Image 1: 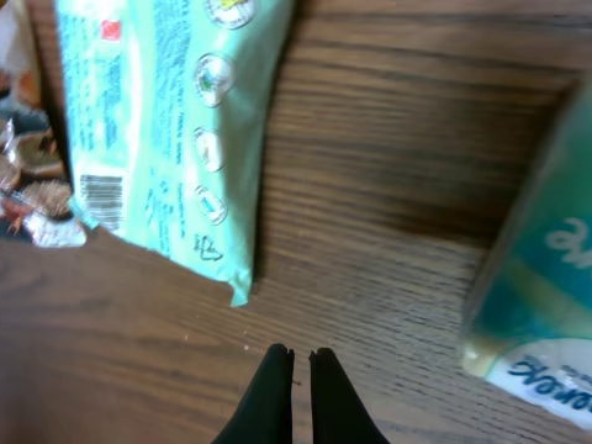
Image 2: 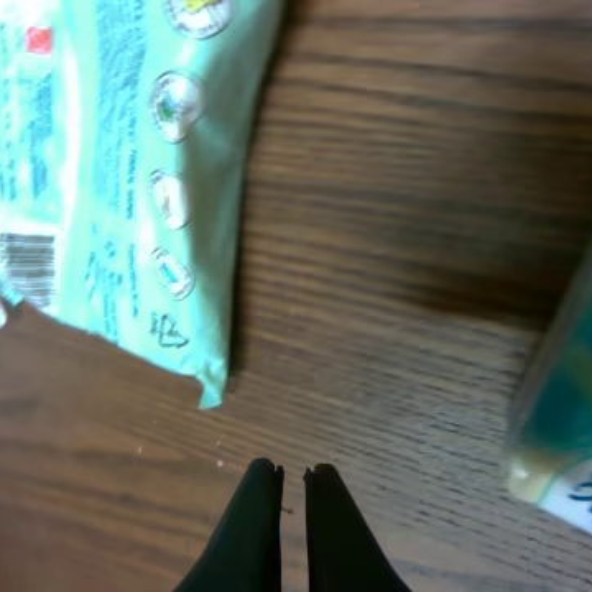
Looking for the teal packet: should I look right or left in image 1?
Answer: left
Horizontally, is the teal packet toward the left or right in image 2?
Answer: left
